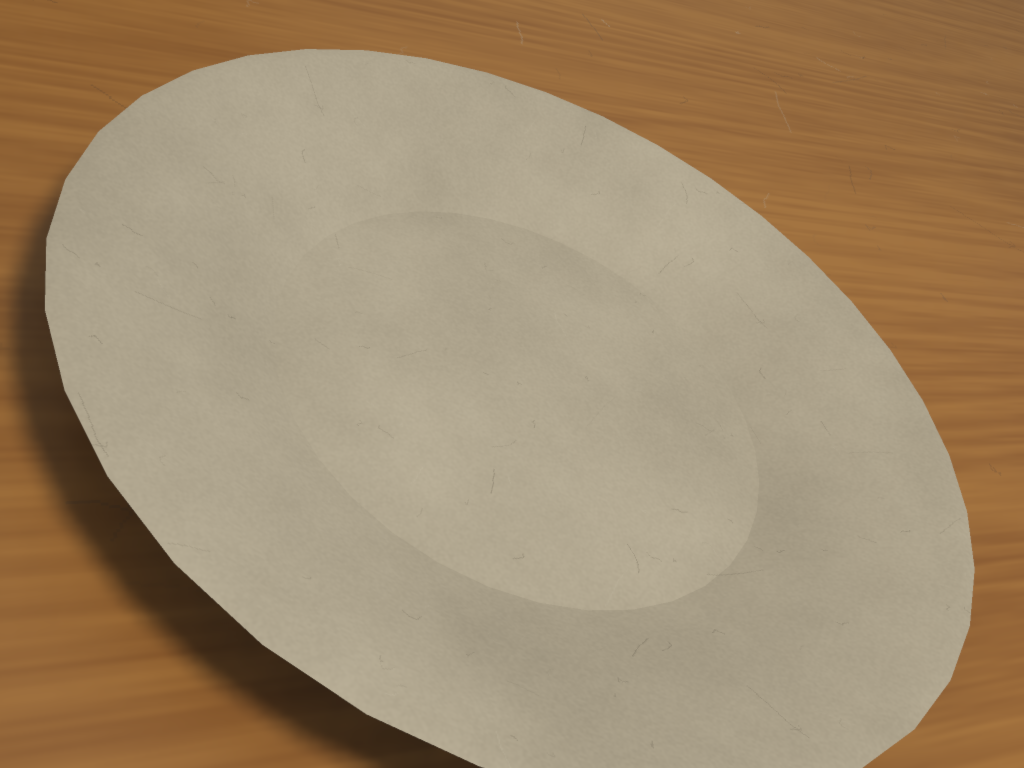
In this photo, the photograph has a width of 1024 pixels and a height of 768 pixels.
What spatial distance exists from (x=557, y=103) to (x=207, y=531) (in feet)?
0.533

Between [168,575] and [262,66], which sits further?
[262,66]

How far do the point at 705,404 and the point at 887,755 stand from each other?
0.079 meters

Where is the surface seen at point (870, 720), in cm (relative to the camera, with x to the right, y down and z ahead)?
(5.7, 5.4, 17.5)

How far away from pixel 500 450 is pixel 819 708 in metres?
0.070

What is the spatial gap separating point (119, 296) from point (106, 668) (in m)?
0.059

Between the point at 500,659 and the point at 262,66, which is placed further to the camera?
the point at 262,66

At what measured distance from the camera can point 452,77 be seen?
26.4 cm

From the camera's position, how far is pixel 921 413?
0.243m

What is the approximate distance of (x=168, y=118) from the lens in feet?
0.686

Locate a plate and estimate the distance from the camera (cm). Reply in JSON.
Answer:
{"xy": [506, 420], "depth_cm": 20.9}

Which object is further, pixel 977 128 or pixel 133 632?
pixel 977 128

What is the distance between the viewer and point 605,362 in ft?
0.768

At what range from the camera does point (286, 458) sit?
0.177 m

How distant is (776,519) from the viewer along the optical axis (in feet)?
0.717

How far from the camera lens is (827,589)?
20.2 centimetres

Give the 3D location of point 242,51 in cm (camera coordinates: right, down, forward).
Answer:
(-6.6, -8.1, 26.8)

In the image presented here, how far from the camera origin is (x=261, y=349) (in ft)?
0.638
